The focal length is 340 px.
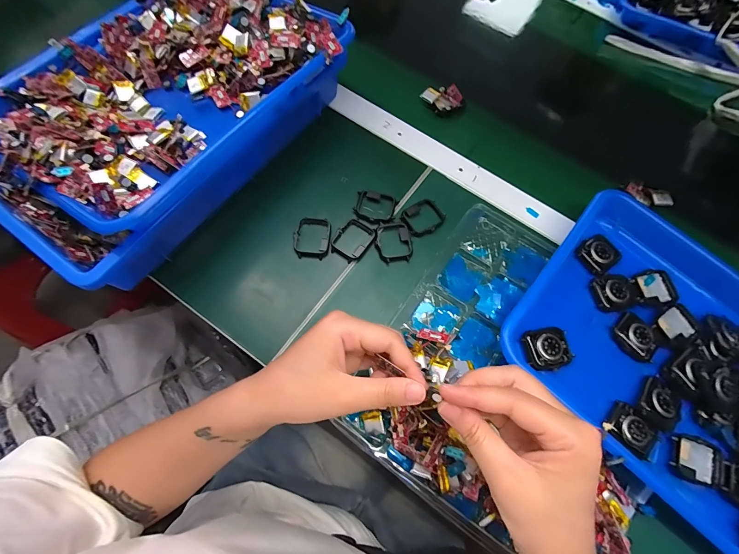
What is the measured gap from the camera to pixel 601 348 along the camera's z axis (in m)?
0.320

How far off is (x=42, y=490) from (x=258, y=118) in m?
0.332

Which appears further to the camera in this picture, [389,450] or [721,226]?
[721,226]

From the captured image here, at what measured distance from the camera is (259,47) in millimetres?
353

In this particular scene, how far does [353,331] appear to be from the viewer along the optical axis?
226mm

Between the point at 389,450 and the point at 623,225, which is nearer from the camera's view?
the point at 389,450

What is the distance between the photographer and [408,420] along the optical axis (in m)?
0.287

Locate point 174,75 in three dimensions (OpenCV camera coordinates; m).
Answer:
(-0.215, -0.223, 0.392)

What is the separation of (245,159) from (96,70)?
204 millimetres

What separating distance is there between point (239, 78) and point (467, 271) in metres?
0.299

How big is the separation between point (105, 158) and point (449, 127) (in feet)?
1.285

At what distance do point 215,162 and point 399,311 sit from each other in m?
0.220

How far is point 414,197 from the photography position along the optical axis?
0.398m

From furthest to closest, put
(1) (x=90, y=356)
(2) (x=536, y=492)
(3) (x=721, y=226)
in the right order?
(3) (x=721, y=226) → (1) (x=90, y=356) → (2) (x=536, y=492)

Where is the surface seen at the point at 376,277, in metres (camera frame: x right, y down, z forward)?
(0.009, 0.001, 0.364)

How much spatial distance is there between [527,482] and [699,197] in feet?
2.918

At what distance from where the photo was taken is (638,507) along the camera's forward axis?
28.2 centimetres

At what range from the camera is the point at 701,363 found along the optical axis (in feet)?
0.990

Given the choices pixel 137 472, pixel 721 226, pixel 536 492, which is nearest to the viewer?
pixel 536 492

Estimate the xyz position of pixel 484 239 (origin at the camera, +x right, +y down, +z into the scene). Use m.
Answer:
(0.128, -0.041, 0.380)

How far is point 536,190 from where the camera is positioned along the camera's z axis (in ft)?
1.648

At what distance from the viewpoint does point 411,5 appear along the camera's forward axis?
3.801ft
